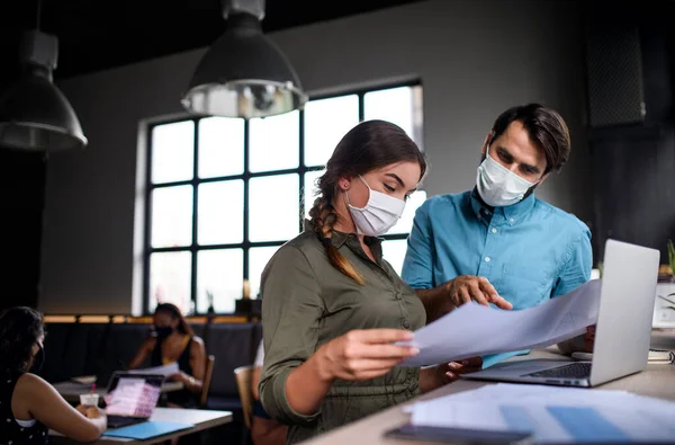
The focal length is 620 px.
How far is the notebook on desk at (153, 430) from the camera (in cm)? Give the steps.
Edge pixels: (103, 435), (191, 425)
Actual span ~ 36.2 cm
Apparent span = sqrt((191 - 103)**2 + (435 - 425)**2) = 89 px
Depth = focal length * actual span / apparent span = 620 * 36.2 / 89 = 252.2 cm
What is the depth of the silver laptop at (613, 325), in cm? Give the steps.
Edge pixels: (466, 377), (659, 252)
Actual span ~ 35.5 cm
Apparent span = sqrt((659 - 466)**2 + (377 - 252)**2) = 230 px
Depth = focal length * actual span / apparent span = 620 * 35.5 / 230 = 95.7 cm
